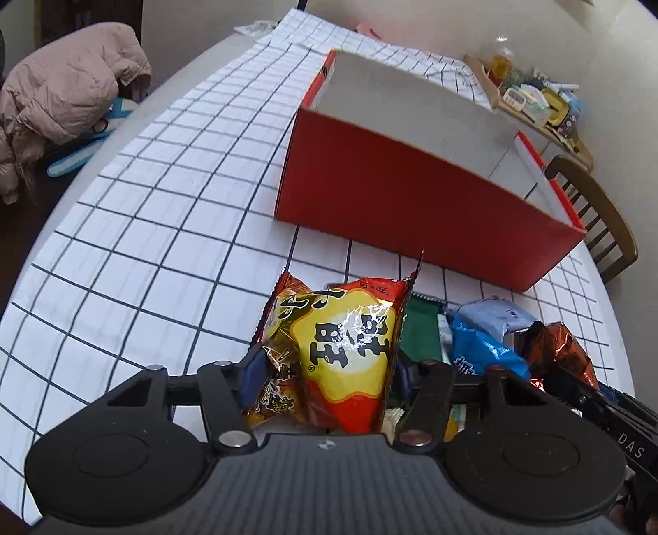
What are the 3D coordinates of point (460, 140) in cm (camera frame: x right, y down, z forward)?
(18.5, -18.3, 36.7)

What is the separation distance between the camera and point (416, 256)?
273 millimetres

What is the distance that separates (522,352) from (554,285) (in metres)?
0.218

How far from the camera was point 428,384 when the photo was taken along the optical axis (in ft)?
0.286

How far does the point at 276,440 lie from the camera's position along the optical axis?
59mm

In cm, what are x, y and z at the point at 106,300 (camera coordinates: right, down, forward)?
(-15.6, 1.9, 17.7)

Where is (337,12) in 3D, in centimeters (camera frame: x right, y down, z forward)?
(4.1, -91.9, 79.4)

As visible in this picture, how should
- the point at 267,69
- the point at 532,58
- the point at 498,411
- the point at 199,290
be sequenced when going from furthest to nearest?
the point at 532,58 → the point at 267,69 → the point at 199,290 → the point at 498,411

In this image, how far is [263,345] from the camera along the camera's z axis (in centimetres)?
13.2

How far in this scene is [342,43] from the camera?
2.307ft

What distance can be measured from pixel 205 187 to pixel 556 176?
1.094 meters

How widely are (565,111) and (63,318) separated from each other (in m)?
1.502

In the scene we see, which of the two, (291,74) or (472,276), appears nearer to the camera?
(472,276)

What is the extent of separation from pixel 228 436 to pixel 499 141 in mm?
452

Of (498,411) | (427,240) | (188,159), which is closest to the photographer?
(498,411)

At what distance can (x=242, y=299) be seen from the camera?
21.0cm

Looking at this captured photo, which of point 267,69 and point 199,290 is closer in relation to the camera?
point 199,290

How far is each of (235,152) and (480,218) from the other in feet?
0.815

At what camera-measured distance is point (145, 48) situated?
0.813 metres

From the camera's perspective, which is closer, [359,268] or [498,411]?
[498,411]

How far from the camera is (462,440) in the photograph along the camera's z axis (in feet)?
0.181

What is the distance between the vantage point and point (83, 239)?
0.196m

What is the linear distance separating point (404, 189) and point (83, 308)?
24.8 cm
